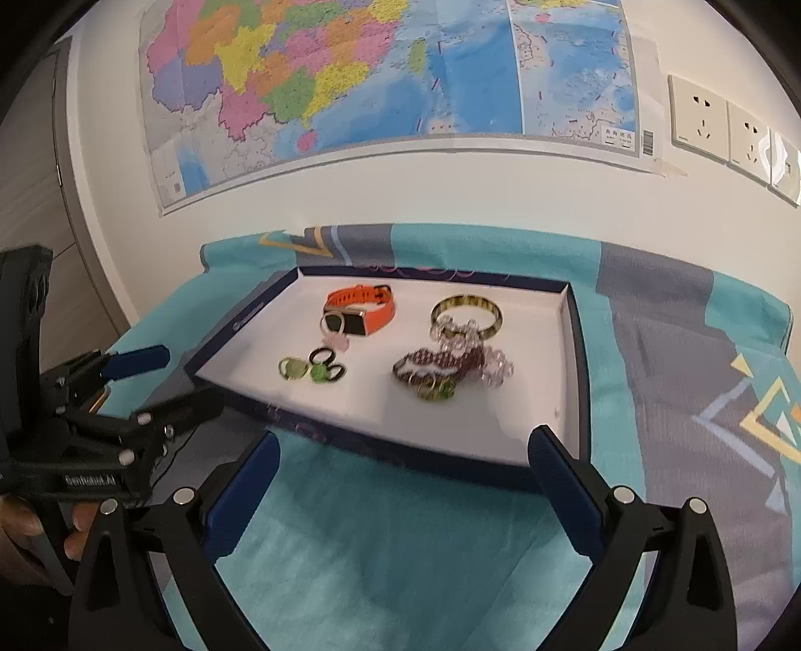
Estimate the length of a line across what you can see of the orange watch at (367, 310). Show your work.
Physical size ≈ 6.4 cm
Opposite edges: (323, 310), (395, 310)
Size in pixels = 395 - 323 = 72 px
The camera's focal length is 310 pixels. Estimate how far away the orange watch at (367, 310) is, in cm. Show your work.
Distance = focal length × physical size / size in pixels = 310 × 6.4 / 72 = 27.6 cm
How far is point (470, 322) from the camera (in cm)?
25.8
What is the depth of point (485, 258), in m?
0.34
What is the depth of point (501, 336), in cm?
24.2
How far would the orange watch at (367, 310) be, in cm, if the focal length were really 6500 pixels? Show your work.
Distance = focal length × physical size / size in pixels = 6500 × 6.4 / 72 = 577.8 cm
